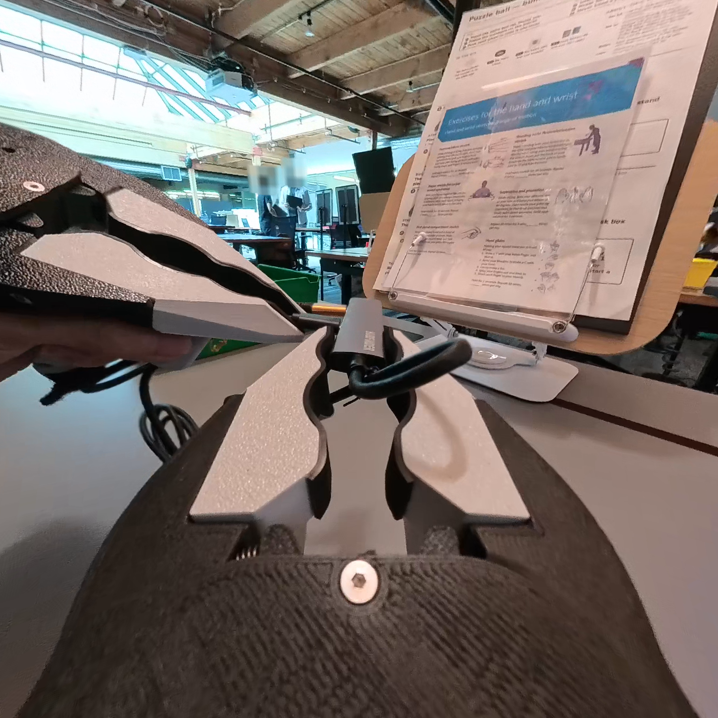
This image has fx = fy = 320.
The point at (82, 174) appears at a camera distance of 140 mm.
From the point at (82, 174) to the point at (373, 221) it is 2107 mm.
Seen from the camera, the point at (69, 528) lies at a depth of 209 mm.
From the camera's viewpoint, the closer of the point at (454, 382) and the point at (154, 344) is the point at (454, 382).
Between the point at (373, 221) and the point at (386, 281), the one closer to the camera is the point at (386, 281).
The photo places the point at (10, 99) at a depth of 4250 mm.
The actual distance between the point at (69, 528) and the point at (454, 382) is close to 267 mm.
